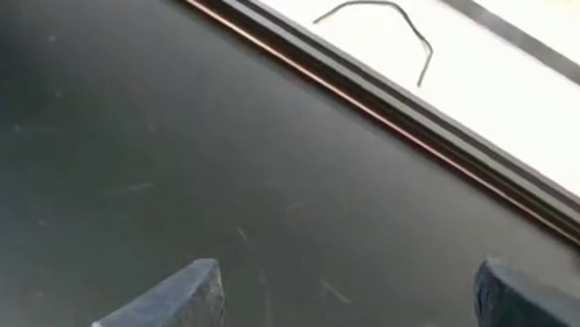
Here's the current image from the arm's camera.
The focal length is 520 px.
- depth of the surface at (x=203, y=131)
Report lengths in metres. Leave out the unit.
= 0.369
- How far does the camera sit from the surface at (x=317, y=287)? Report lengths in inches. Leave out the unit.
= 12.7
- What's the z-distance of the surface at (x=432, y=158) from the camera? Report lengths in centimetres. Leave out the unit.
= 37.7
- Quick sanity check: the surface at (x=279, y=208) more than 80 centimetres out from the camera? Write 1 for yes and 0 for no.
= 0
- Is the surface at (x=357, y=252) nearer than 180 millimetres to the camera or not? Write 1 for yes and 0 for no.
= 0
